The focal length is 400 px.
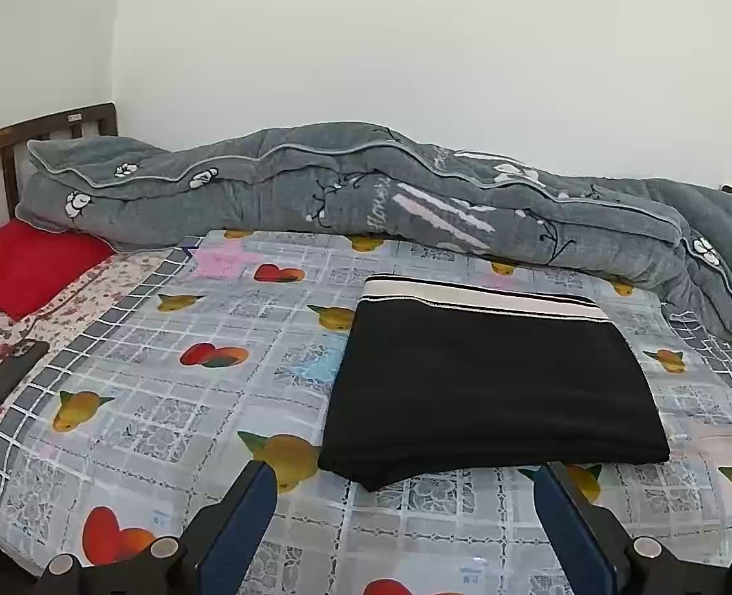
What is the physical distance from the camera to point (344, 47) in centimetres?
85.8

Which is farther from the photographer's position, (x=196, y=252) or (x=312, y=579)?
(x=196, y=252)

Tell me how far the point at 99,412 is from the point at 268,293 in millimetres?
295

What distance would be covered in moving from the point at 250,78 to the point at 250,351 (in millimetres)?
826

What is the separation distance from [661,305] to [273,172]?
798mm

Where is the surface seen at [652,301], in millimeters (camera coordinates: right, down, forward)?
(542, -13, 621)

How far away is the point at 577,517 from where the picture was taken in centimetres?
7.2

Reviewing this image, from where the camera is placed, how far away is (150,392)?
14.45 inches

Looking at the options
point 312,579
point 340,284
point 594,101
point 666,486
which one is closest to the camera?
point 312,579

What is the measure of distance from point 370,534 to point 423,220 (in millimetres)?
522

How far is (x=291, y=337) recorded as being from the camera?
468 mm

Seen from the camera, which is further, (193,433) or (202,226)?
(202,226)

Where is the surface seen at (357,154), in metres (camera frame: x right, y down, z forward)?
(-0.021, -0.275, 0.729)

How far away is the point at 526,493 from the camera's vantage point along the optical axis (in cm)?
27.4

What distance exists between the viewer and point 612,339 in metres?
0.409

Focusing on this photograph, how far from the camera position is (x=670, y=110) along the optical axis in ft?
2.502

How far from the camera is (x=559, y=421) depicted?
30.7 cm

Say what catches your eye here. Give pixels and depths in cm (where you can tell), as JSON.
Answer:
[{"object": "dark phone", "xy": [10, 375]}, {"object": "plain white wall", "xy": [445, 22], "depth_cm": 79.4}, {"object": "glossy plastic cloth", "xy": [167, 378], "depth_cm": 39.0}, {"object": "rumpled grey quilt", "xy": [361, 191], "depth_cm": 70.0}, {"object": "red pillow", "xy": [24, 268]}, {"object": "black pants", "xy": [490, 391], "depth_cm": 34.3}]
